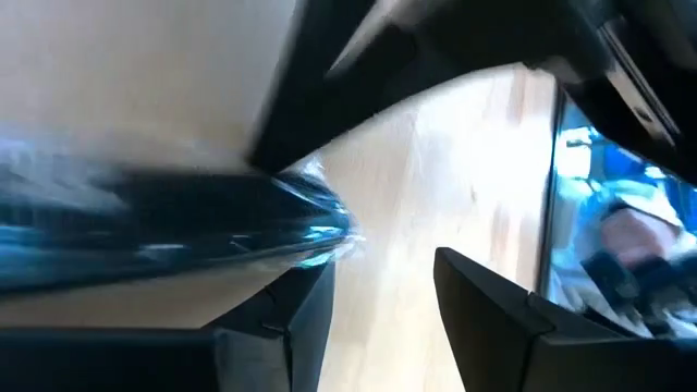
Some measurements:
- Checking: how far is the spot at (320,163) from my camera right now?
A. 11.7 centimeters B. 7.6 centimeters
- A
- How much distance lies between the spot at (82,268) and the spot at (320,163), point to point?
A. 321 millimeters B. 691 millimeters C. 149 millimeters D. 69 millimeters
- D
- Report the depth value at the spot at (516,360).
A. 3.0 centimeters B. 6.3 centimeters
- B
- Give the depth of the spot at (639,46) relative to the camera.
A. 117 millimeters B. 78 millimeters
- B
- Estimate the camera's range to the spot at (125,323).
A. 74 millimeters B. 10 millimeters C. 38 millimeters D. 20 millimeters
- A
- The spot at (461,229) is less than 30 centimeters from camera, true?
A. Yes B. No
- A
